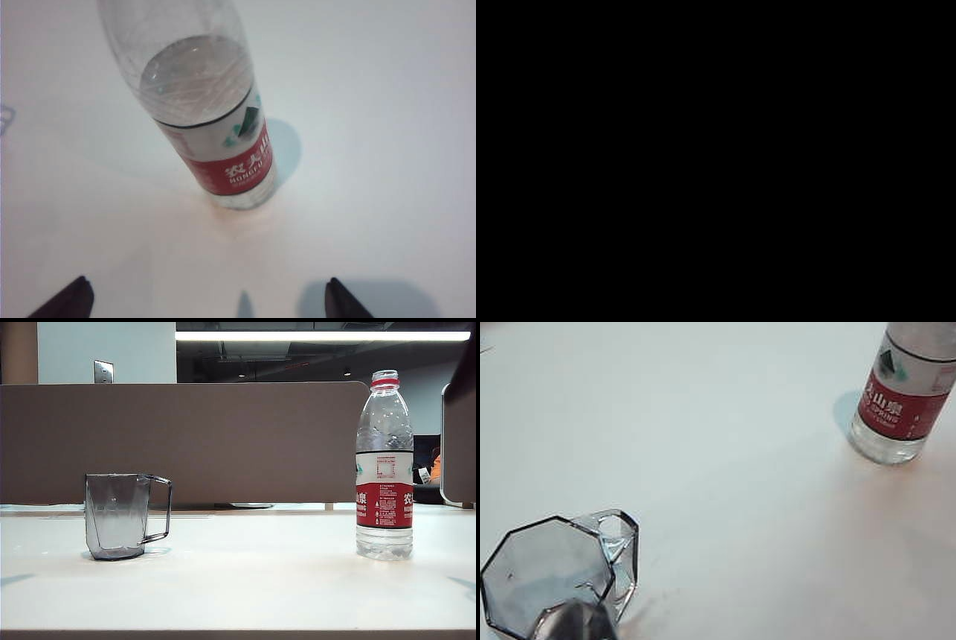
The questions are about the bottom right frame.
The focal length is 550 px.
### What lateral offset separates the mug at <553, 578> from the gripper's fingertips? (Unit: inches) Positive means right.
-2.2

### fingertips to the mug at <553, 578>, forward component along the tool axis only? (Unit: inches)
8.6

